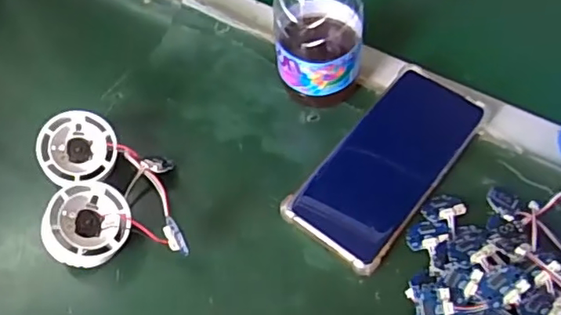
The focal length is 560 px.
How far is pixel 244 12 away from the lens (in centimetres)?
51.9

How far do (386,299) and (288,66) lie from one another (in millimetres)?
180

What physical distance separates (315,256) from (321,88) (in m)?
0.126

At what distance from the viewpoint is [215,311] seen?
1.211 feet

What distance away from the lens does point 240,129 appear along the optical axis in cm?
44.9

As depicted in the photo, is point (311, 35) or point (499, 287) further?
point (311, 35)

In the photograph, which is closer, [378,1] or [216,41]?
[216,41]

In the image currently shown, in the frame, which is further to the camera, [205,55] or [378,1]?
[378,1]

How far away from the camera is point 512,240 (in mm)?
381

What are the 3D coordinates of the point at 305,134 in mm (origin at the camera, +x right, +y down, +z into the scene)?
(20, -18, 443)

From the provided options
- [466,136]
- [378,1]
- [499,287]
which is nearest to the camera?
[499,287]

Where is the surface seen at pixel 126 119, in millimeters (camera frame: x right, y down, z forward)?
(-124, -31, 455)

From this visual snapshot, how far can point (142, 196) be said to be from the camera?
41.9 cm

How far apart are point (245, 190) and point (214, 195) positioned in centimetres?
2.4

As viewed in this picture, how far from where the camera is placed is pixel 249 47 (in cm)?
48.7

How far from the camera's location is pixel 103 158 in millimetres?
413

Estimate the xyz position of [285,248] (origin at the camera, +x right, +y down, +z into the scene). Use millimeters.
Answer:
(4, 63, 388)

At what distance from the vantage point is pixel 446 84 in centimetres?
45.3

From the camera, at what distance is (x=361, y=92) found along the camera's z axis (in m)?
0.459

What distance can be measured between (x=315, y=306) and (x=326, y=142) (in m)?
0.130

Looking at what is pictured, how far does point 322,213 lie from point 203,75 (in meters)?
0.164

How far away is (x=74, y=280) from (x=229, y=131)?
158 millimetres

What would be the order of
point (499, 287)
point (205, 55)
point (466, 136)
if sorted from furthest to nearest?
point (205, 55) > point (466, 136) > point (499, 287)
